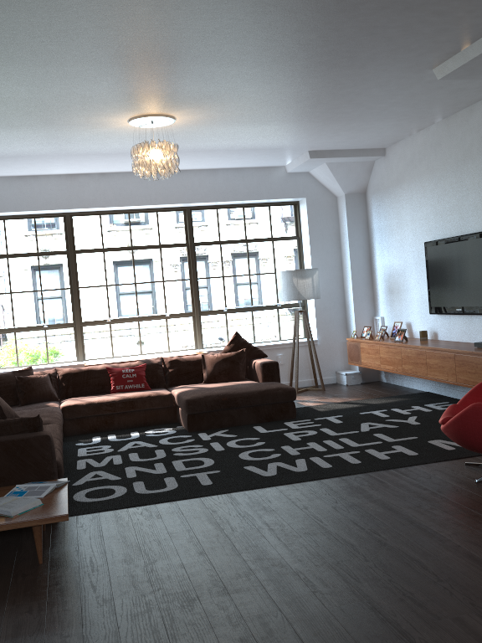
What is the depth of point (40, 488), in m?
4.364
